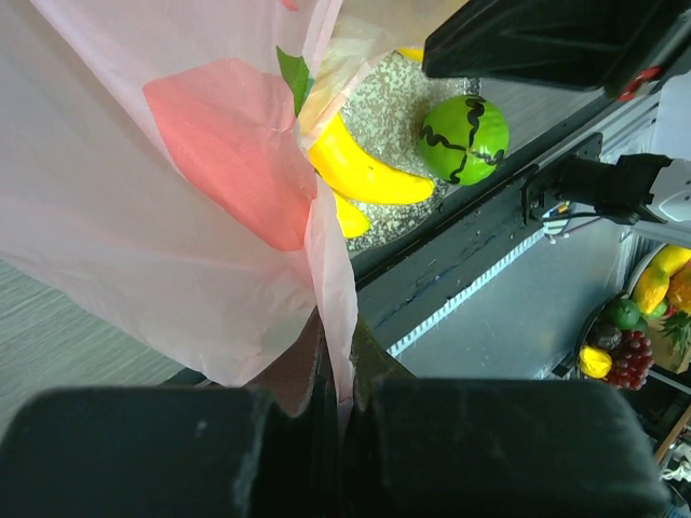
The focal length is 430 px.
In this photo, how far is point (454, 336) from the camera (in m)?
0.61

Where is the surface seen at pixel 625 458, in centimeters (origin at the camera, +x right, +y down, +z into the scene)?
(2.0, 1.4, 3.0)

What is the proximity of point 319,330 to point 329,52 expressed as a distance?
220 millimetres

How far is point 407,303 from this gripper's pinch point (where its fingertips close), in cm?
37.8

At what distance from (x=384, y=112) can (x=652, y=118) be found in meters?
0.67

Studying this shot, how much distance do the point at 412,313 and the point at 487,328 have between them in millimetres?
194

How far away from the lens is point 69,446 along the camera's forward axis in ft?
0.10

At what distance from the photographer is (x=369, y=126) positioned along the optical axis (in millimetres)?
383

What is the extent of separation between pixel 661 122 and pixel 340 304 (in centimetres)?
92.3

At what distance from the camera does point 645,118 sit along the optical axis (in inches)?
29.69

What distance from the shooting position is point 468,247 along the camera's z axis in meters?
0.56

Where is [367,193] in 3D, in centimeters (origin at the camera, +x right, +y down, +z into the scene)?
(1.6, -5.1, 31.9)

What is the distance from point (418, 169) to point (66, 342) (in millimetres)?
342

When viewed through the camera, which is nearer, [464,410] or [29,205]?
[464,410]

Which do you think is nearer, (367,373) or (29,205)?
(367,373)

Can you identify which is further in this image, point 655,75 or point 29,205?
point 29,205

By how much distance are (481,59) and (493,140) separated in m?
0.18

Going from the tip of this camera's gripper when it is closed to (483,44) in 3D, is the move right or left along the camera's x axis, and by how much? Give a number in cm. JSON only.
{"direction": "right", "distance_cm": 6.4}

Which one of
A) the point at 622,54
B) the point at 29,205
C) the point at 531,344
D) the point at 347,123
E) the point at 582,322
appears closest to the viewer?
the point at 622,54

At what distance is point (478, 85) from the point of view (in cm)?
44.1

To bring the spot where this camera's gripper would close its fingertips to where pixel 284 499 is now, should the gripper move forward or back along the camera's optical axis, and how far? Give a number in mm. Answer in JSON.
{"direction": "back", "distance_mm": 94}

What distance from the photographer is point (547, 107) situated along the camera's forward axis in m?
0.56

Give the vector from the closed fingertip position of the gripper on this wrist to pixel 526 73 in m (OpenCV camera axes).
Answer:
(0.089, -0.107, 0.050)

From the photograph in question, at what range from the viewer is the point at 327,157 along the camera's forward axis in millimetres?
291

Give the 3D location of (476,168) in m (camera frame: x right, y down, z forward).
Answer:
(0.116, -0.082, 0.376)

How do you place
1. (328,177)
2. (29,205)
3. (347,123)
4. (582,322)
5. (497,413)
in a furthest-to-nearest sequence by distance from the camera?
(582,322)
(347,123)
(328,177)
(29,205)
(497,413)

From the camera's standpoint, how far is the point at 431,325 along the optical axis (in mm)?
566
